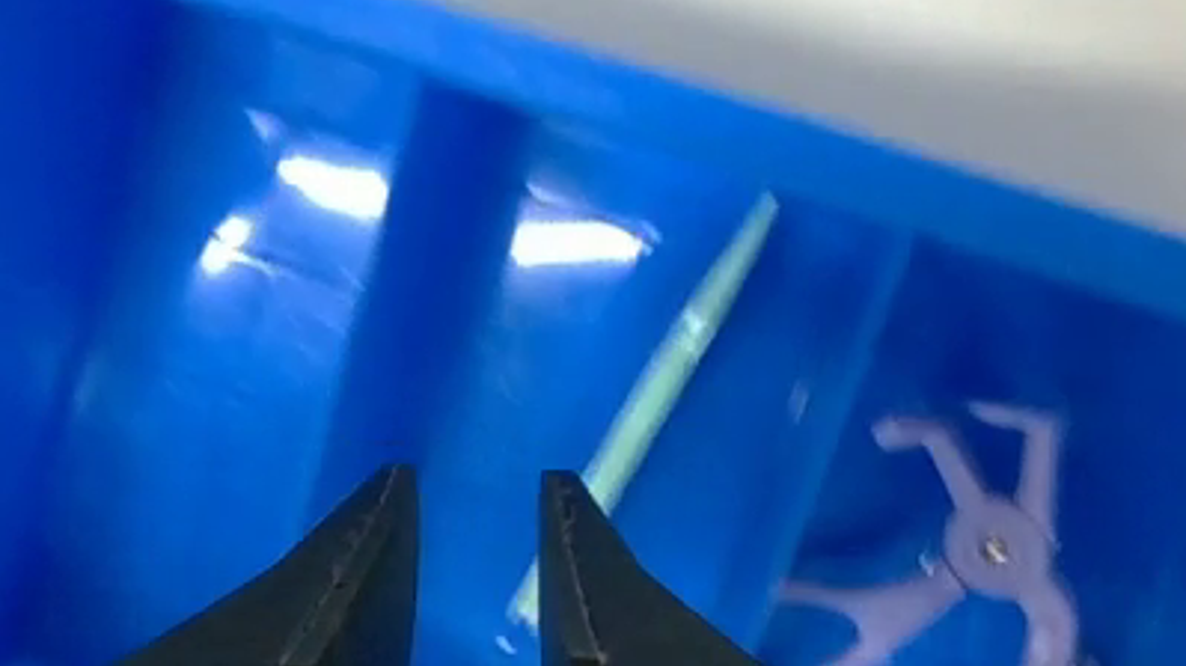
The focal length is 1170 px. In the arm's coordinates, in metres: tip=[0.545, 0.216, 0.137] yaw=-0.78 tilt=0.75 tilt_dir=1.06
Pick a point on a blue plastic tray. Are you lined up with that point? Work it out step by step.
Blue plastic tray: at (435, 25)
Going straight down, the gripper lands at: (614, 357)
Gap right in the picture: about -0.012 m
Gap up in the picture: about 0.060 m
Picture right, in the arm's axes = (cos(yaw), sin(yaw)) = (cos(-0.78), sin(-0.78)) = (0.711, -0.703)
Picture up, in the arm's axes = (-sin(yaw), cos(yaw)) = (0.703, 0.711)
Move = gap right * picture right + gap up * picture up = -0.012 * (0.711, -0.703) + 0.060 * (0.703, 0.711) = (0.034, 0.051) m
New position = tip + move = (0.545, 0.216) + (0.034, 0.051) = (0.579, 0.267) m
Length of the move = sqrt(0.034^2 + 0.051^2) = 0.061 m
Lined up (within 0.02 m)? 0.061 >= 0.02, so no
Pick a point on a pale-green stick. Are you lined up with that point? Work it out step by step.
Pale-green stick: at (673, 370)
Going straight down, the gripper lands at: (614, 357)
Gap right in the picture: about 0.013 m
Gap up in the picture: about -0.001 m
Picture right, in the arm's axes = (cos(yaw), sin(yaw)) = (cos(-0.78), sin(-0.78)) = (0.711, -0.703)
Picture up, in the arm's axes = (-sin(yaw), cos(yaw)) = (0.703, 0.711)
Move = gap right * picture right + gap up * picture up = 0.013 * (0.711, -0.703) + (-0.001) * (0.703, 0.711) = (0.009, -0.010) m
New position = tip + move = (0.545, 0.216) + (0.009, -0.010) = (0.554, 0.206) m
Length of the move = sqrt(0.009^2 + (-0.010)^2) = 0.013 m
Lined up (within 0.02 m)? 0.013 < 0.02, so yes
